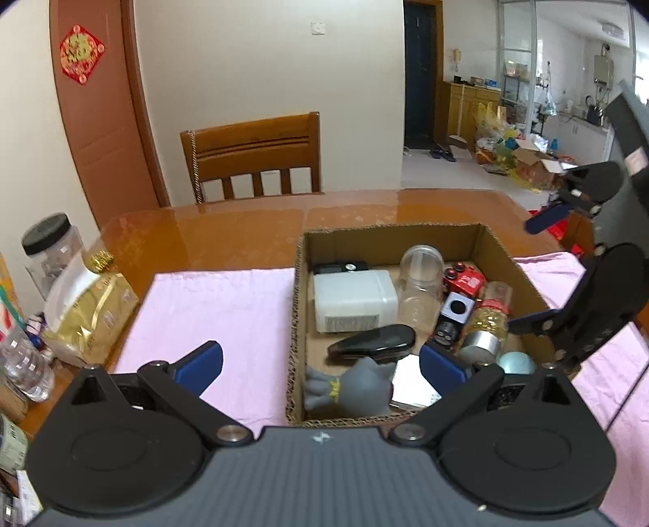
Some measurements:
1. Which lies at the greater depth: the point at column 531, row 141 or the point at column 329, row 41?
The point at column 531, row 141.
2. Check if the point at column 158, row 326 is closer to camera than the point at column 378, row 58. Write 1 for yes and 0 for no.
1
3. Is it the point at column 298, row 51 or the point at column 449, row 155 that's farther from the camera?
The point at column 449, row 155.
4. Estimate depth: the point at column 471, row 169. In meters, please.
2.79 meters.
